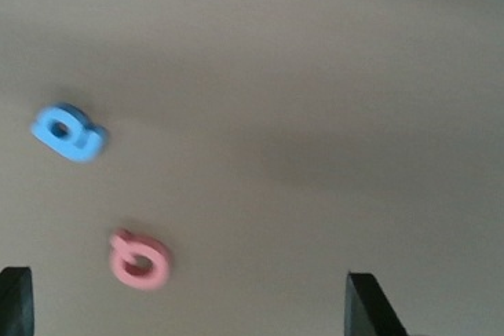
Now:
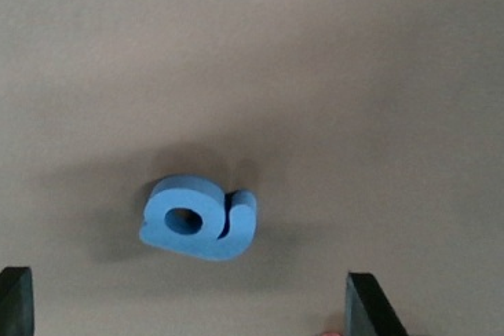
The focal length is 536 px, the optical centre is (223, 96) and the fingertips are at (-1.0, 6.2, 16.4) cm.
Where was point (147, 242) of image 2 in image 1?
[34, 134]
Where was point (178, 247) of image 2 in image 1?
[51, 143]
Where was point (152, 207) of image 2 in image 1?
[44, 115]
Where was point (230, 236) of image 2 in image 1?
[84, 149]
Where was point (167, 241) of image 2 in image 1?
[46, 138]
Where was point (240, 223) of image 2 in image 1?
[92, 144]
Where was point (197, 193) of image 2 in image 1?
[73, 118]
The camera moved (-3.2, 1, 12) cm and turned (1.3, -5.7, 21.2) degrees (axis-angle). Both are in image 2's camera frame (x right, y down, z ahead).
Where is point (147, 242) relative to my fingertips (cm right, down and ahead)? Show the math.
In image 1: (34, 134)
Lens distortion: small
With the camera's turn undone = (34, 134) rotated by (-1.3, 5.7, -21.2) degrees = (118, 199)
Shift in y = 199 - 242 = -43 px
Pixels from centre = 199 - 96 = 103 px
Depth = (focal length * move down - pixels from centre * move ahead) / shift = (536 * 1 - 103 * 12) / (-43) = (536 - 1236) / (-43) = -700 / (-43) = 16.3 cm
Right of the camera = (x - centre x) * depth / focal length = (147 - 223) * 16.3 / 536 = -2.3 cm
Down from the camera = (y - centre y) * depth / focal length = (242 - 96) * 16.3 / 536 = 4.4 cm
From the fingertips = (right, down, depth) - fingertips = (-2.3, 4.4, 16.3) - (-1.0, 6.2, 16.4) = (-1.3, -1.8, -0.1) cm
Is that point where the fingertips would close? maybe
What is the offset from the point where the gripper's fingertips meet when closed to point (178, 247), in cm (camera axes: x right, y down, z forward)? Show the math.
In image 1: (51, 143)
Lens distortion: small
With the camera's turn undone = (51, 143) rotated by (-1.3, 5.7, -21.2) degrees = (136, 202)
Shift in y = 202 - 247 = -45 px
Pixels from centre = 202 - 96 = 106 px
Depth = (focal length * move down - pixels from centre * move ahead) / shift = (536 * 1 - 106 * 12) / (-45) = (536 - 1272) / (-45) = -736 / (-45) = 16.4 cm
Right of the camera = (x - centre x) * depth / focal length = (178 - 223) * 16.4 / 536 = -1.4 cm
Down from the camera = (y - centre y) * depth / focal length = (247 - 96) * 16.4 / 536 = 4.6 cm
From the fingertips = (right, down, depth) - fingertips = (-1.4, 4.6, 16.4) - (-1.0, 6.2, 16.4) = (-0.4, -1.6, 0.0) cm
Is that point where the fingertips would close? maybe
